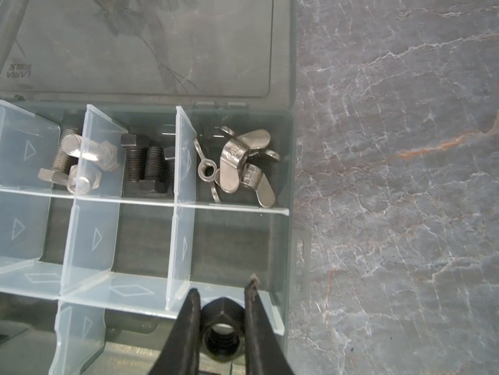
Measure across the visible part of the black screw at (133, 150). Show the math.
Physical size ≈ 3.8 cm
Edge pixels: (131, 181), (135, 134)
Size in pixels = √((135 - 131)² + (181 - 134)²) = 47 px
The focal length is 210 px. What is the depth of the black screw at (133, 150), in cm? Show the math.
Distance from the camera = focal length × physical size / size in pixels = 210 × 3.8 / 47 = 17.0 cm
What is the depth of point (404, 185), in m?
0.180
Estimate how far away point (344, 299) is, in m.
0.175
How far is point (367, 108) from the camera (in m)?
0.189
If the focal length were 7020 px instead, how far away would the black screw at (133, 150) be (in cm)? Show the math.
Distance from the camera = focal length × physical size / size in pixels = 7020 × 3.8 / 47 = 567.6 cm
